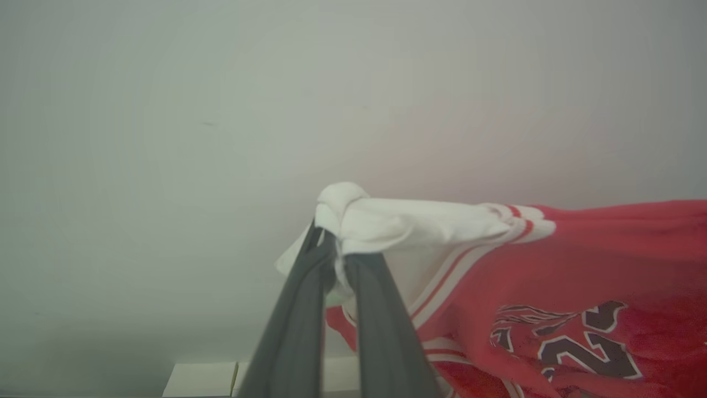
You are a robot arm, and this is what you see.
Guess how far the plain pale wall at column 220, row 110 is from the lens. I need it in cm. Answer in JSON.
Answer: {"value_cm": 21.7}
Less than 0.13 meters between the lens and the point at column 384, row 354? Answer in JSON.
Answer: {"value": true}
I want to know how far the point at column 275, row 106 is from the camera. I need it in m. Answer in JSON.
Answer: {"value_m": 0.215}
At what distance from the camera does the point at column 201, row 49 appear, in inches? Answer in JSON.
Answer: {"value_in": 7.7}
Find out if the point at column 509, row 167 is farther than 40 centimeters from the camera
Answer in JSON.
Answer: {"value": false}
